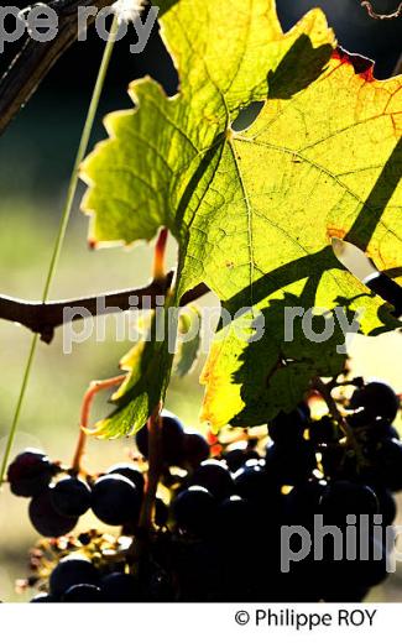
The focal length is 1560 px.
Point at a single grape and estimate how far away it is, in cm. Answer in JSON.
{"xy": [346, 501], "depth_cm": 40.4}
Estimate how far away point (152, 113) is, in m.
0.360
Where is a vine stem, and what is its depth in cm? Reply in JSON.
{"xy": [152, 468], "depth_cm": 42.8}
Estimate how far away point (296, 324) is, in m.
0.401
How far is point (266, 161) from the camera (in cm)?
39.8
